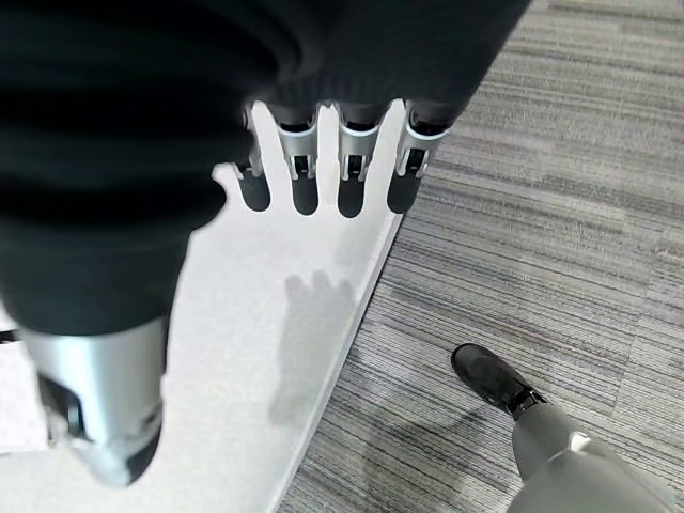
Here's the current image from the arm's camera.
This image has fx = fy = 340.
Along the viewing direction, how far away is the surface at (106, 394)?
About 7.2 centimeters.
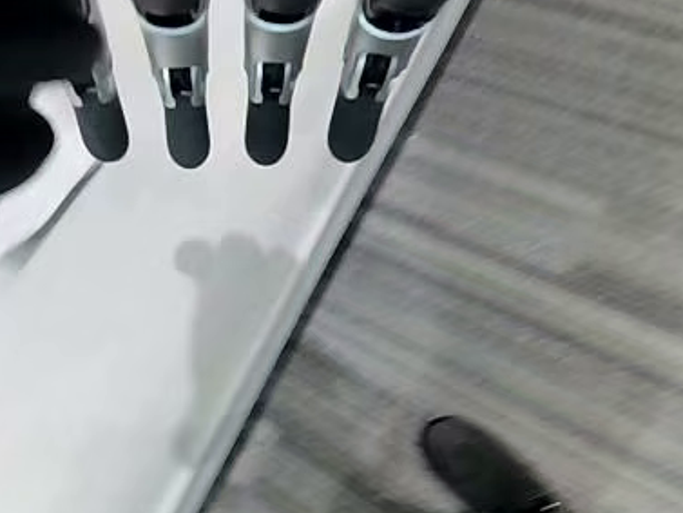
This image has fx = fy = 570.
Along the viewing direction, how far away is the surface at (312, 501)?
About 54.7 centimeters.
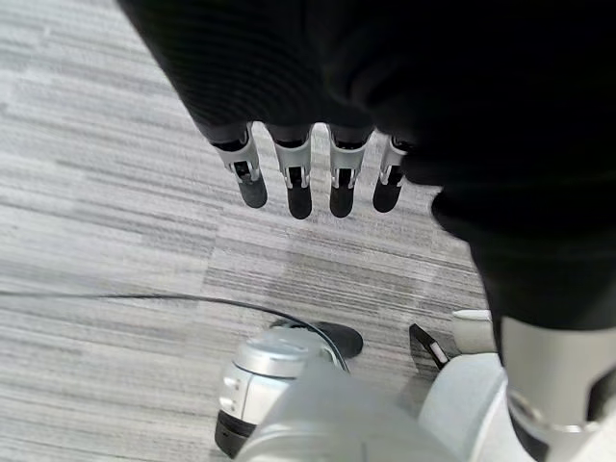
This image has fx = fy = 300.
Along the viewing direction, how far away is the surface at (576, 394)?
About 7.6 centimeters.
